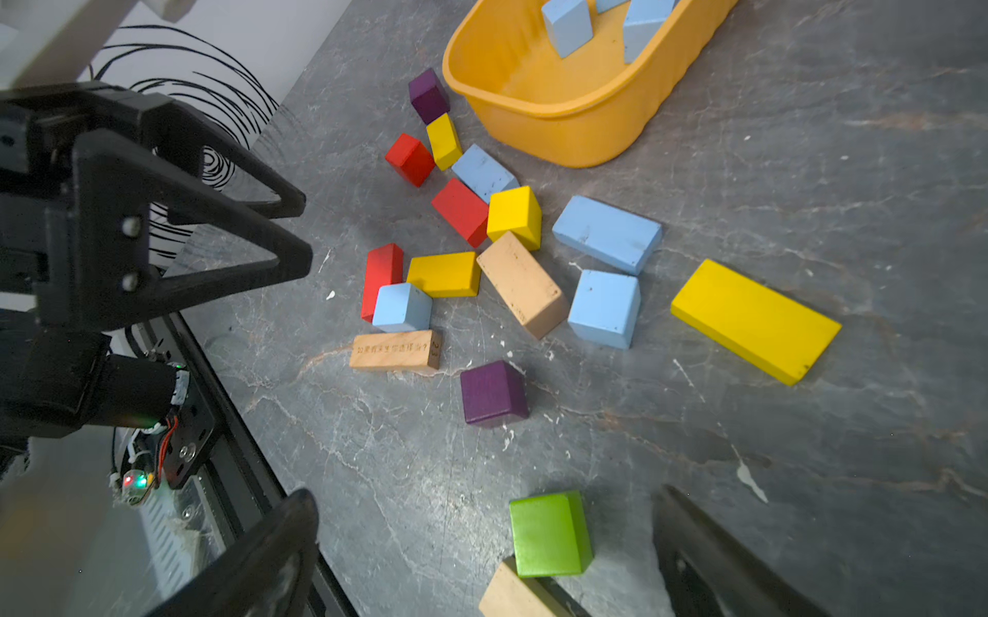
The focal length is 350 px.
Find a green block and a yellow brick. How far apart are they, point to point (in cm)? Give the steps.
Green block: pixel (553, 551), depth ≈ 15.4 cm
Yellow brick: pixel (780, 335), depth ≈ 15.8 cm
Difference across the image ≈ 13.8 cm
Depth difference = 15.8 - 15.4 = 0.4 cm
Total distance = √(difference across the image² + depth difference²) = √(13.8² + 0.4²) = 13.8 cm
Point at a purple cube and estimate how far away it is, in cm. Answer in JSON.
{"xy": [492, 384], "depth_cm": 19.5}
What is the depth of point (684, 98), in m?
0.239
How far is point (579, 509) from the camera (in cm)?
17.0
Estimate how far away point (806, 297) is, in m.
0.171
